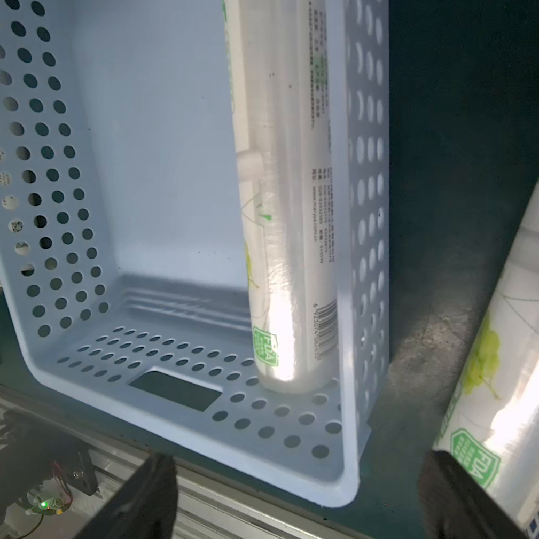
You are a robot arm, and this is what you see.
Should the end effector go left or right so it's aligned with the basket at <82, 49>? Looks like left.
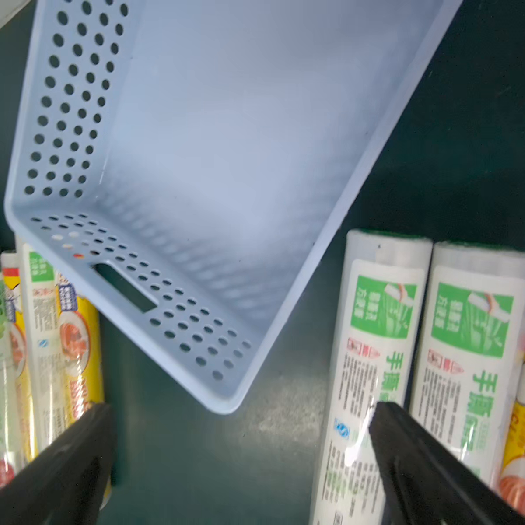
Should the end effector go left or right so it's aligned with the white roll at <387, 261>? Looks like right.
